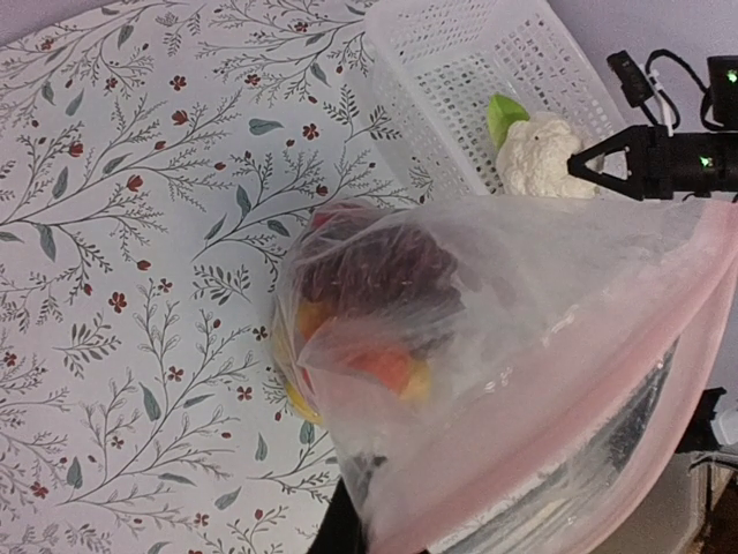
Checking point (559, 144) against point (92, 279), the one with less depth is point (92, 279).
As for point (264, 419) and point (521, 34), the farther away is point (521, 34).
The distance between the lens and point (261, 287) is 33.3cm.
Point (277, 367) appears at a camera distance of 33.0cm.
